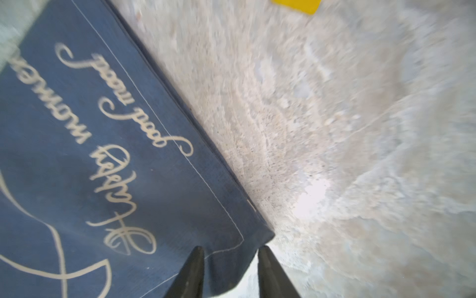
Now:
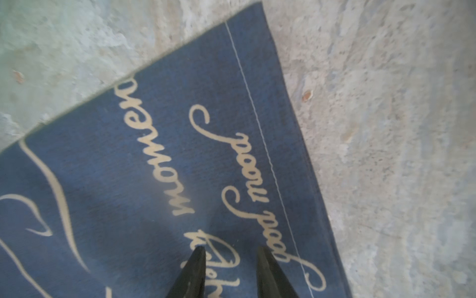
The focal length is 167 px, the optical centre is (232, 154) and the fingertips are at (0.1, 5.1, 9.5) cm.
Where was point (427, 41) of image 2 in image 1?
out of view
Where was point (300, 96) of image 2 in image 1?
[134, 19]
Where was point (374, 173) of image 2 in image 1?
[199, 51]
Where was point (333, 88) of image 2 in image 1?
[152, 4]
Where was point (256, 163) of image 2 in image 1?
[116, 75]
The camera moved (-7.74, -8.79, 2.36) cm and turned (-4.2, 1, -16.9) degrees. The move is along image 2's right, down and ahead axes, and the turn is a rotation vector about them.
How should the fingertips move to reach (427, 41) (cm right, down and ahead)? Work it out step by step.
Same point in image 1: out of view, so can't triangulate
Estimated depth ≈ 7.6 cm
Right of the camera ≈ 8.8 cm
Down from the camera ≈ -4.8 cm
From the fingertips = (right, down, depth) − fingertips = (8.8, -4.8, 7.6) − (0.1, 5.1, 9.5) = (8.7, -9.9, -1.9) cm
If I closed now, would that point be between the fingertips? no
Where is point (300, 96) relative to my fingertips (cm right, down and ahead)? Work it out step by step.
Same point in image 1: (134, 19)
Lens distortion: small
With the camera's turn undone = (134, 19) rotated by (4.2, -1, 16.9) degrees = (172, -30)
Disparity in x = 172 − 300 = -128 px
Pixels from centre = 172 − 232 = -60 px
Depth = (focal length × move right − pixels from centre × move ahead) / disparity = (167 × (-7.74) − (-60) × 2.36) / (-128) = (-1292.58 − (-141.6)) / (-128) = -1150.98 / (-128) = 9.0 cm
Right of the camera ≈ 3.6 cm
Down from the camera ≈ -2.9 cm
From the fingertips = (right, down, depth) − fingertips = (3.6, -2.9, 9.0) − (0.1, 5.1, 9.5) = (3.5, -8.0, -0.5) cm
If I closed now, would that point be between the fingertips? no
